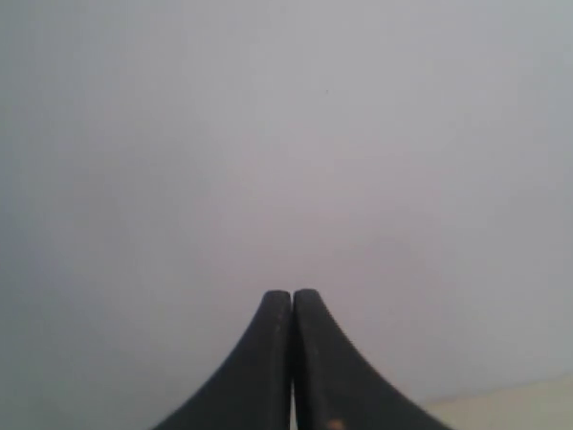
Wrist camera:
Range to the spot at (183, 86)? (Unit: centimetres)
74.2
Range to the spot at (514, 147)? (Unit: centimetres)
61.2
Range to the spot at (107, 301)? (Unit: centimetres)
90.6
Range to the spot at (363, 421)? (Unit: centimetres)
6.6
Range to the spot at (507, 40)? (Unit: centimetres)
57.9
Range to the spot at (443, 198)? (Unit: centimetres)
66.2
